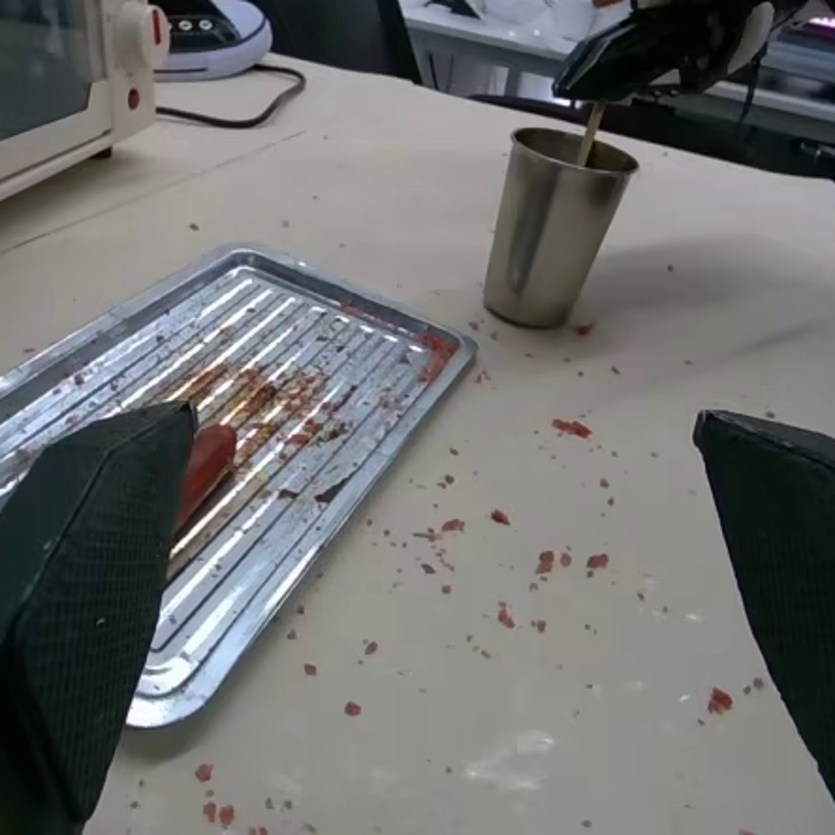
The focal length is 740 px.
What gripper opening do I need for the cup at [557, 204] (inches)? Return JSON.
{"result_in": 2.0}
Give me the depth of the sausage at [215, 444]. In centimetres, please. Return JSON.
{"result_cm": 25.6}
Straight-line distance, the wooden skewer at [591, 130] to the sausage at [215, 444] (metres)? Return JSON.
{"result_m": 0.237}
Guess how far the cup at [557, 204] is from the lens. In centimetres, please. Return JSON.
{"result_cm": 34.7}
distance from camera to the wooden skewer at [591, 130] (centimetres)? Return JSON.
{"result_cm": 35.8}
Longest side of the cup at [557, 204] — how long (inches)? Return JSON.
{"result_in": 3.9}
